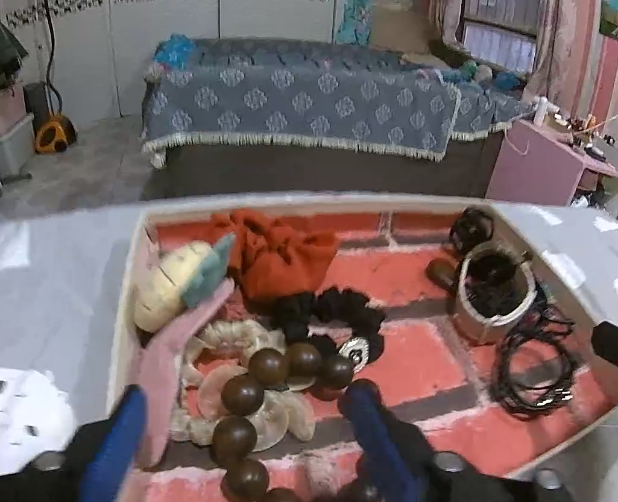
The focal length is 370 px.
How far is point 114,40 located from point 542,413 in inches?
136.53

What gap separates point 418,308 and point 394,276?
0.037 meters

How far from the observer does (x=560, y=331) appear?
0.256 m

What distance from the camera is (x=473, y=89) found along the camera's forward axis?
1622mm

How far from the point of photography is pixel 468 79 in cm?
260.4

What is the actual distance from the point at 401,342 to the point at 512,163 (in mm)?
1857

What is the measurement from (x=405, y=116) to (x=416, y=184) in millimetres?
374

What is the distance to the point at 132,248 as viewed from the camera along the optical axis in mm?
232

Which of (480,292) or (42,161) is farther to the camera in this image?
(42,161)

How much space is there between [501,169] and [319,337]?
1.961 meters

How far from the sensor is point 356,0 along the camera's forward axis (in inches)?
114.12

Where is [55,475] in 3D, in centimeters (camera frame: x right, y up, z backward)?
(-5.2, -4.7, -5.3)

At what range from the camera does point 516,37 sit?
2.355m

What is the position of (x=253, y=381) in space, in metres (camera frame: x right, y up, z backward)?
(-0.025, -0.060, -0.162)

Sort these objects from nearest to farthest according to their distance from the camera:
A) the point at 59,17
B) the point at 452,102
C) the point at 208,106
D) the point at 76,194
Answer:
1. the point at 208,106
2. the point at 452,102
3. the point at 76,194
4. the point at 59,17

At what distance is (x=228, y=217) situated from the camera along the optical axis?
262 mm

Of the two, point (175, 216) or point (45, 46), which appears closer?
point (175, 216)

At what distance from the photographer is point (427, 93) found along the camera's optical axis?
58.10 inches

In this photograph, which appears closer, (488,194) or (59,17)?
(488,194)

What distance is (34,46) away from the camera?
2.179 meters

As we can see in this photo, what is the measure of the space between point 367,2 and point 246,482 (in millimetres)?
3783

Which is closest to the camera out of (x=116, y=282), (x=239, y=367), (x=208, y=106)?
(x=239, y=367)

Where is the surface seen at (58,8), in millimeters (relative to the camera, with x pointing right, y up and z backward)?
(-1954, 2156, -2098)
